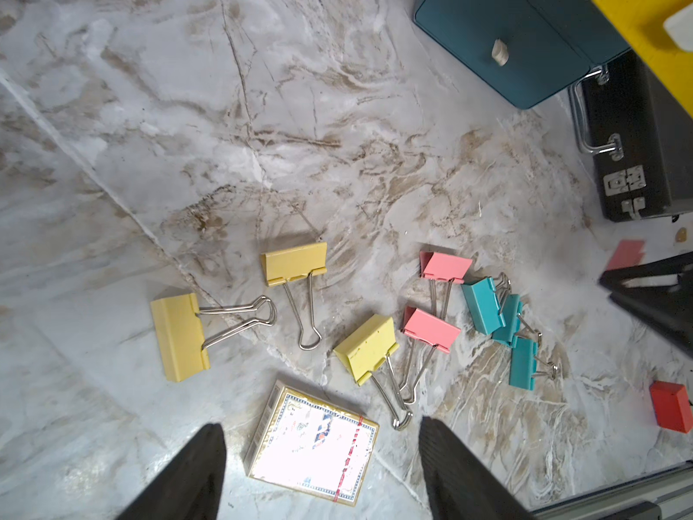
For someone opposite the camera, to bring the pale yellow binder clip seen at 292,264 closer to the teal clip seen at 480,293, should I say move it to your right or left?
Answer:
left
Reading the image from right to left, which do you come to first, the teal clip seen at 480,293 or the pale yellow binder clip seen at 292,264?
Answer:
the teal clip
